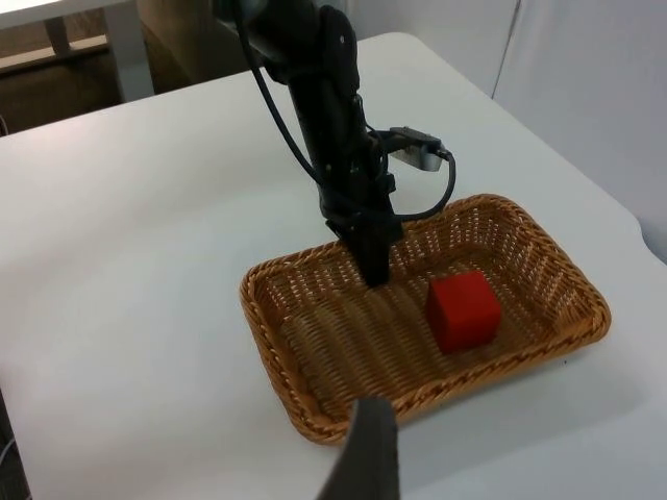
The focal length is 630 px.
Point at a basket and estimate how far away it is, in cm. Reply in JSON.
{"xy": [339, 341], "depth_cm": 60.7}
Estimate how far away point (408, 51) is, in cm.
98.0
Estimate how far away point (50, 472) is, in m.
0.520
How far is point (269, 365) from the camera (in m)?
0.528
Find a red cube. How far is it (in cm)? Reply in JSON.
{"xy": [464, 311], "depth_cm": 57.0}
